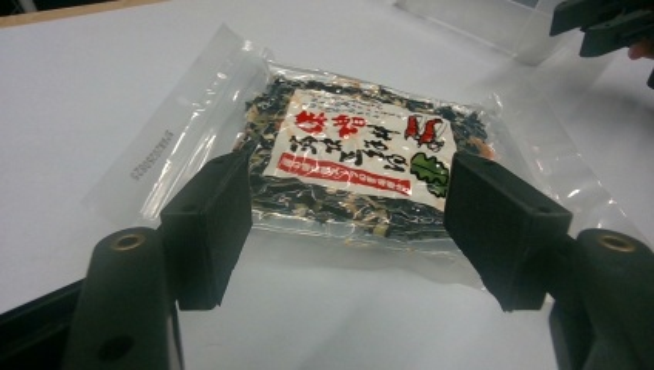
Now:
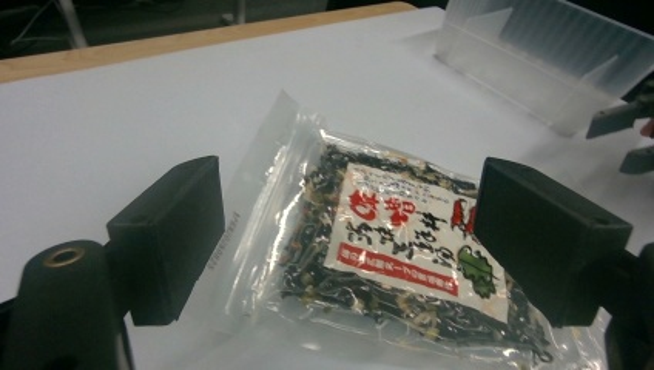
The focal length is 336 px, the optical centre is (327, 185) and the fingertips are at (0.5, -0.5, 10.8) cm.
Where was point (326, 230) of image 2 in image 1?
[268, 144]
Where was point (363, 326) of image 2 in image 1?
[307, 227]
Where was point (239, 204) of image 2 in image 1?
[173, 124]
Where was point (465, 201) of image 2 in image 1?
[420, 116]
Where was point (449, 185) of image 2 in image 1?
[404, 104]
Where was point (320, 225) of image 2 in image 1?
[261, 141]
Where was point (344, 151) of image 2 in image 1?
[292, 79]
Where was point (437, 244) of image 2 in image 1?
[388, 151]
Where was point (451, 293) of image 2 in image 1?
[402, 193]
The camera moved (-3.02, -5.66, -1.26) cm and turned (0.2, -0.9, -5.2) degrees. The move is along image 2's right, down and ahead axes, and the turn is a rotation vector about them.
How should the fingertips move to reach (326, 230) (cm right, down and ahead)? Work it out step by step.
In image 1: (268, 144)
Lens distortion: small
Corrected for the turn = (268, 144) rotated by (-0.2, 0.9, 5.2) degrees = (277, 140)
Shift in y = 140 - 230 = -90 px
Pixels from centre = 140 - 185 = -45 px
Depth = (focal length · move down - pixels from centre · move ahead) / shift = (336 · (-5.66) - (-45) · (-1.26)) / (-90) = (-1901.76 - 56.7) / (-90) = -1958.46 / (-90) = 21.8 cm
Right of the camera = (x - centre x) · depth / focal length = (326 - 327) · 21.8 / 336 = -0.1 cm
Down from the camera = (y - centre y) · depth / focal length = (230 - 185) · 21.8 / 336 = 2.9 cm
From the fingertips = (right, down, depth) - fingertips = (-0.1, 2.9, 21.8) - (0.5, -0.5, 10.8) = (-0.6, 3.4, 11.0) cm
Between the fingers? no
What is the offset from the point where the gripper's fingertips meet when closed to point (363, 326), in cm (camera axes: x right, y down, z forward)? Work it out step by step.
In image 1: (307, 227)
Lens distortion: small
Corrected for the turn = (307, 227) rotated by (-0.2, 0.9, 5.2) degrees = (309, 226)
Shift in y = 226 - 326 = -100 px
Pixels from centre = 226 - 185 = 41 px
Depth = (focal length · move down - pixels from centre · move ahead) / shift = (336 · (-5.66) - 41 · (-1.26)) / (-100) = (-1901.76 - (-51.66)) / (-100) = -1850.1 / (-100) = 18.5 cm
Right of the camera = (x - centre x) · depth / focal length = (363 - 327) · 18.5 / 336 = 2.0 cm
Down from the camera = (y - centre y) · depth / focal length = (326 - 185) · 18.5 / 336 = 7.8 cm
From the fingertips = (right, down, depth) - fingertips = (2.0, 7.8, 18.5) - (0.5, -0.5, 10.8) = (1.5, 8.3, 7.7) cm
Between the fingers? no
